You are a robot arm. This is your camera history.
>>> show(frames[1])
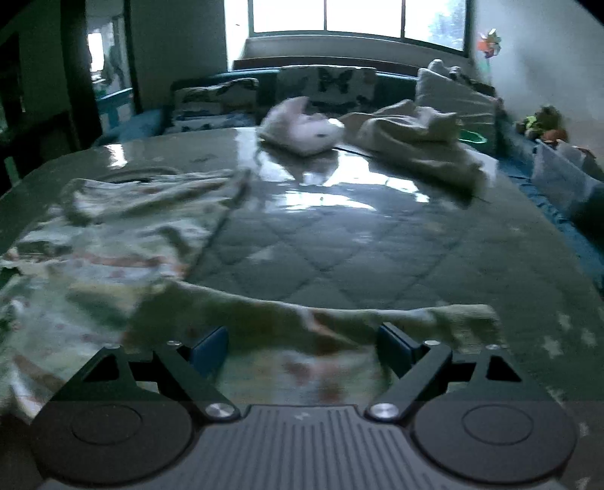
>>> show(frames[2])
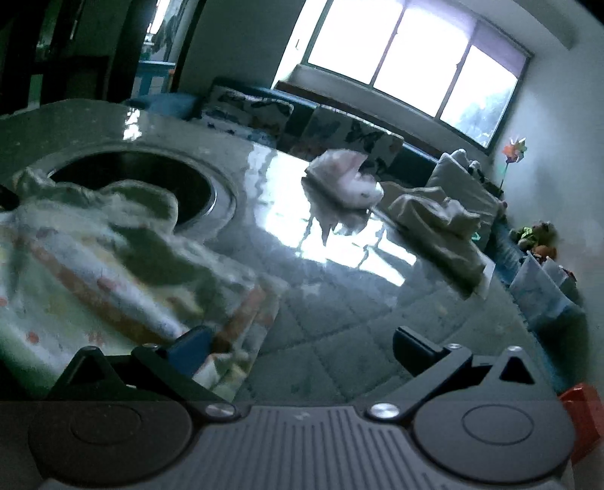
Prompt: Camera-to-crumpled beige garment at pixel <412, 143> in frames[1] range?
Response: Approx. 14.3 inches

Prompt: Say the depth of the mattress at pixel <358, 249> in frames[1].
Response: Approx. 8.9 inches

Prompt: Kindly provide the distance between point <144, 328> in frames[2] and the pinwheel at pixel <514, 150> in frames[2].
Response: Approx. 92.3 inches

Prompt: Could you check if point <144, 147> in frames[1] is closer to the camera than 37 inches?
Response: Yes

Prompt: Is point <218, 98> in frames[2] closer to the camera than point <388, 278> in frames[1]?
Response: No

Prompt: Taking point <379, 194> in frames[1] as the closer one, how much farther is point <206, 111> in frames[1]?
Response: Approx. 48.2 inches

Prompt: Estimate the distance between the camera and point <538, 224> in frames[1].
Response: Approx. 10.3 inches

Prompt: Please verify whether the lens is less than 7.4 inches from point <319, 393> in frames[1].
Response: Yes

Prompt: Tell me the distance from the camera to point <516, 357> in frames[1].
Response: Approx. 5.6 inches

